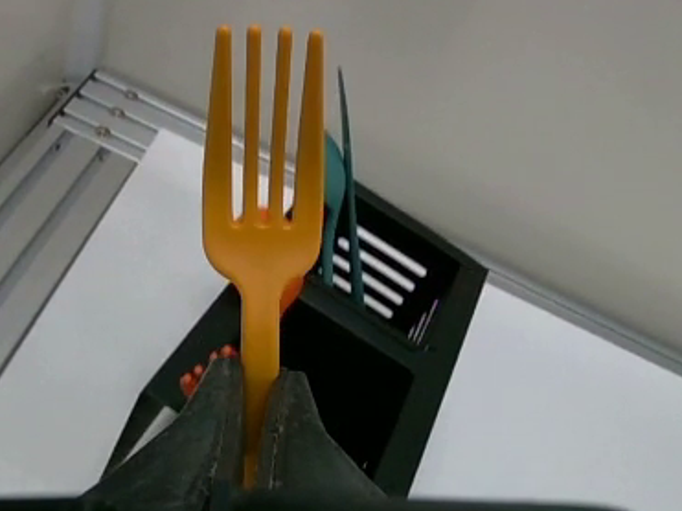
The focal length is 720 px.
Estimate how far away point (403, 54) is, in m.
0.547
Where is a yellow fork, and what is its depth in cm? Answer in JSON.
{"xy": [263, 249], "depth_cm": 13.4}
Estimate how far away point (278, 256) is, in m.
0.134
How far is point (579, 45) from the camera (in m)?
0.510
